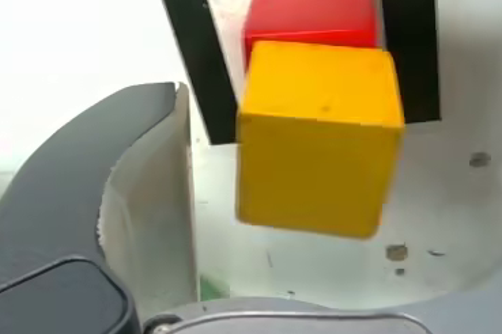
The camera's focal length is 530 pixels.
1. How much jaw opening does the yellow cube at pixel (320, 117) require (centimetres)? Number only.
4.0
2. Give the depth of the yellow cube at pixel (320, 117) relative to the camera. (Unit: centimetres) Number only.
13.4
